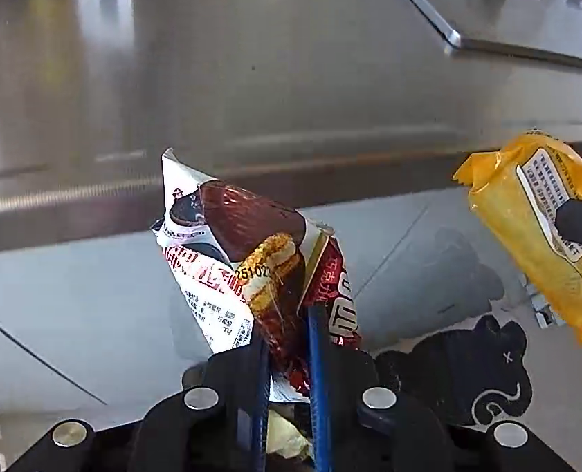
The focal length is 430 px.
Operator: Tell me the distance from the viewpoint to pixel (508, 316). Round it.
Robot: approximately 1.12 m
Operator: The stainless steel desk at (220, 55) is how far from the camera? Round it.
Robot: approximately 0.23 m
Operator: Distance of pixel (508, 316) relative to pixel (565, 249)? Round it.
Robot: approximately 1.13 m
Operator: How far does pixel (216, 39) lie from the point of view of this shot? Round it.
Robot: approximately 0.24 m
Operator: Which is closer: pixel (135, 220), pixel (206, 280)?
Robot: pixel (206, 280)
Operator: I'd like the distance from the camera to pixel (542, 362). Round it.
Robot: approximately 1.06 m
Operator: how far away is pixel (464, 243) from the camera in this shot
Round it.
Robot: approximately 0.47 m
